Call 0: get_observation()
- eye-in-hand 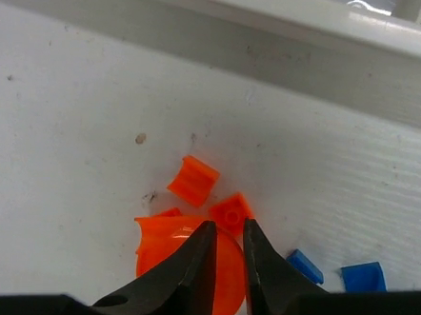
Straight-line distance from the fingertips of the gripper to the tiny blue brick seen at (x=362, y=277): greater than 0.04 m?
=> yes
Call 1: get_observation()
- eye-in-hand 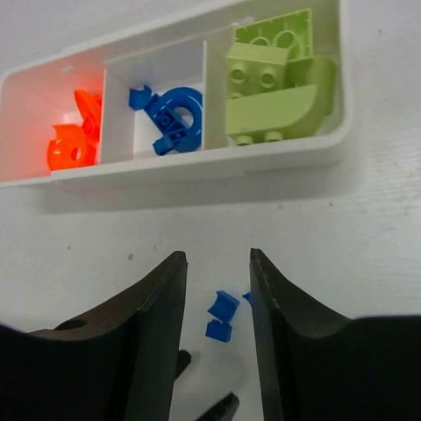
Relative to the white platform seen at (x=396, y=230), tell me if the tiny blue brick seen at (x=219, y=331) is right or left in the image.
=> left
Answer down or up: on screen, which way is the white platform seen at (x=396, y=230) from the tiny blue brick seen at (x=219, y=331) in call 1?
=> up
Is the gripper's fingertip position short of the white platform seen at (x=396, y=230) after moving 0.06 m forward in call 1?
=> no
